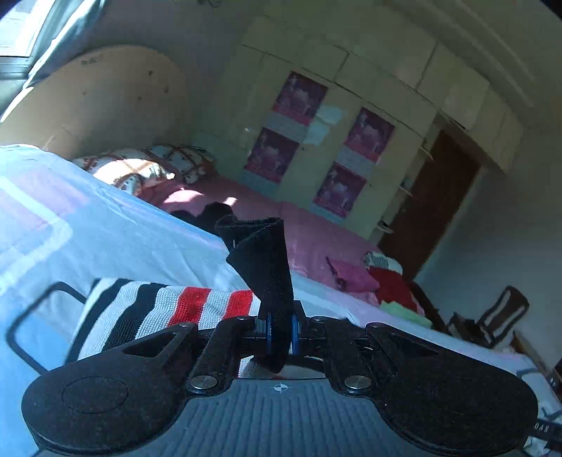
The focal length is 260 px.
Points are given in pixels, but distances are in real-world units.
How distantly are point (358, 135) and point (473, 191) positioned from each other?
1977 millimetres

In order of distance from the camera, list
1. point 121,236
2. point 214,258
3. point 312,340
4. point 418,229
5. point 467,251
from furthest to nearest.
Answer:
point 418,229 > point 467,251 > point 214,258 > point 121,236 > point 312,340

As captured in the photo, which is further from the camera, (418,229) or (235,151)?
(418,229)

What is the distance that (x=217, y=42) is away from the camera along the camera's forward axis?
1.614m

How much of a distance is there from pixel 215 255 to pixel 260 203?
4.775 feet

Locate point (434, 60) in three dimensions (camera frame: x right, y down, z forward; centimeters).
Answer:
(155.6, -186.1, 183.7)

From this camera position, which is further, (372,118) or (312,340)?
(372,118)

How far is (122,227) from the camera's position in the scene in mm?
316

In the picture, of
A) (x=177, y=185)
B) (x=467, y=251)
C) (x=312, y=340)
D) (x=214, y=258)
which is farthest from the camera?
(x=467, y=251)

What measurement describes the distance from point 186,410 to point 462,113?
123.89 inches

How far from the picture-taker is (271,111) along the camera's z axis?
222.4 centimetres

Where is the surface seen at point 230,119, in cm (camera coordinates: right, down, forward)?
(-47.1, -117.0, 225.8)

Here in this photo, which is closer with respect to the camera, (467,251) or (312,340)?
(312,340)

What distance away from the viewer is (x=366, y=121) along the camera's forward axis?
87.52 inches

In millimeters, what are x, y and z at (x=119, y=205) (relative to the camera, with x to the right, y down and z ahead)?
(-256, -61, 359)

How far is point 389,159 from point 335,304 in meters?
2.386

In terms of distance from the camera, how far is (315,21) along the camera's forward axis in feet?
5.946

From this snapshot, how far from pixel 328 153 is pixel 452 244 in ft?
6.982

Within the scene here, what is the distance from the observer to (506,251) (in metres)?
2.063

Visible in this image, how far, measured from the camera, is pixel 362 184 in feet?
8.135

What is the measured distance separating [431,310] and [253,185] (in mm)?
2613

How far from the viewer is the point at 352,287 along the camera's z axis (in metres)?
1.097

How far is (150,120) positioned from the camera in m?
1.354
